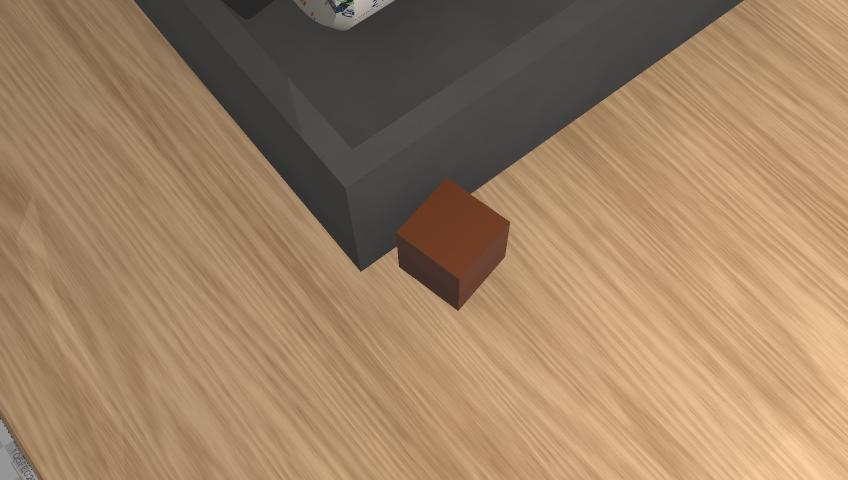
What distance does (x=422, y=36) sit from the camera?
0.465m

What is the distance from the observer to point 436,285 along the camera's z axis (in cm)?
39.7

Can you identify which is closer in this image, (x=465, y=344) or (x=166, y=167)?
(x=465, y=344)

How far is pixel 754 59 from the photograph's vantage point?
18.11 inches

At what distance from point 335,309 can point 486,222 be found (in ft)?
0.253

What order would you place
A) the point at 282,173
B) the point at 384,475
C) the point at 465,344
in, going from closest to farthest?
the point at 384,475
the point at 465,344
the point at 282,173

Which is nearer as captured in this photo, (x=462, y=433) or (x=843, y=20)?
(x=462, y=433)

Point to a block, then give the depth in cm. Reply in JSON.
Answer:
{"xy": [452, 243], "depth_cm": 38.0}

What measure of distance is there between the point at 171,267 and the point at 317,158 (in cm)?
10.4

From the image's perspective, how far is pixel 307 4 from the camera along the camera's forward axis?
0.454m

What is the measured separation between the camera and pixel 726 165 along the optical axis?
43.3cm

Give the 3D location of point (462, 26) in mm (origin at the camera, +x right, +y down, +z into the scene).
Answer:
(19, -107, 468)

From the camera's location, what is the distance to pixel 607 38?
0.400m

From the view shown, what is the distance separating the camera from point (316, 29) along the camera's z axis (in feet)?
1.537

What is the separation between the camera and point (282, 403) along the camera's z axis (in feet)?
1.265

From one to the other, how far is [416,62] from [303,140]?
0.401 feet

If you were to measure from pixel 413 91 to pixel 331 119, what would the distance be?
0.042 meters

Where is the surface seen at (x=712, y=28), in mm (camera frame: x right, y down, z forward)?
(145, -107, 469)
